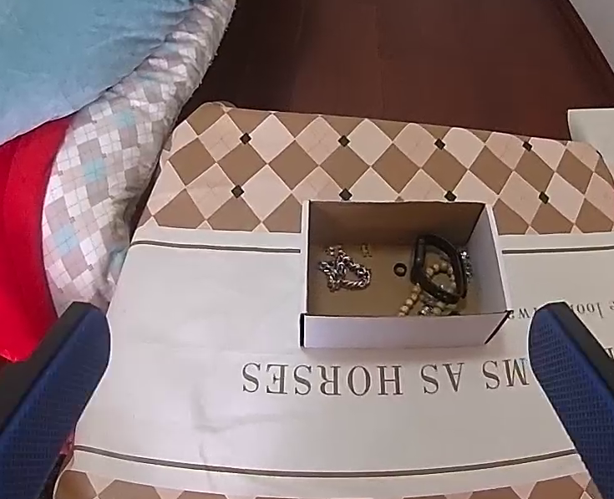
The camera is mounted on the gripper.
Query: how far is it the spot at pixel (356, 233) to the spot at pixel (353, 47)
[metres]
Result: 1.141 m
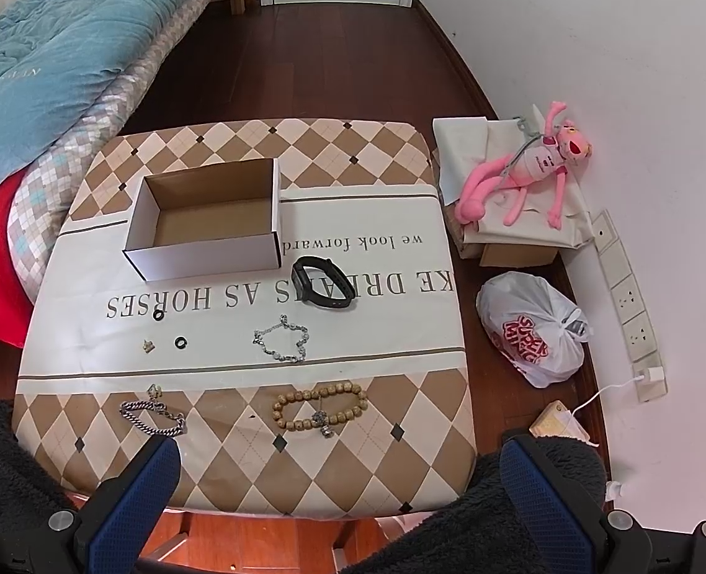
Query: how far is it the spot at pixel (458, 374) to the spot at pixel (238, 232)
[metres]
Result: 0.323 m
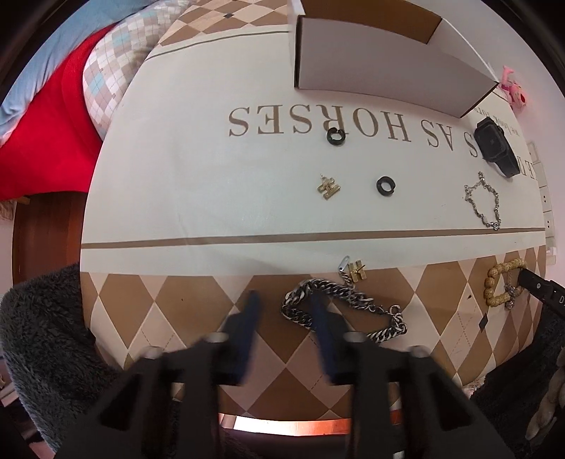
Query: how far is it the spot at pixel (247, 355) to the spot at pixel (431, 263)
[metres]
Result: 0.137 m
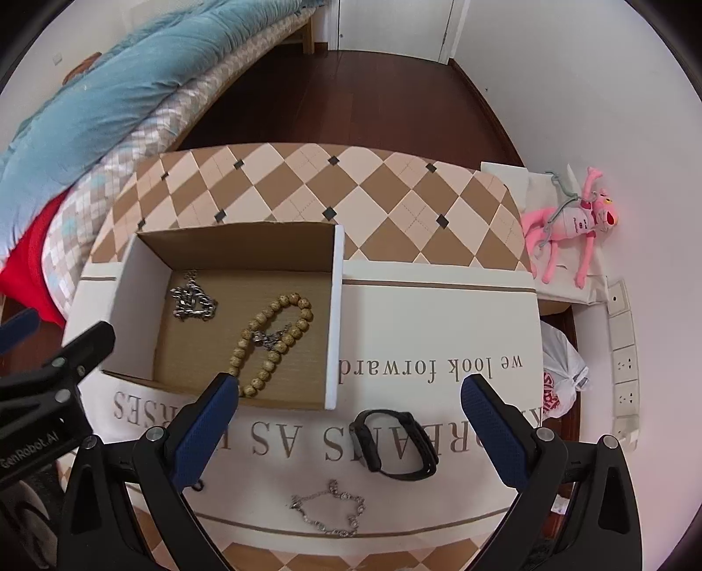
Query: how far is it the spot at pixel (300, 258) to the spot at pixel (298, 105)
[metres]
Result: 1.267 m
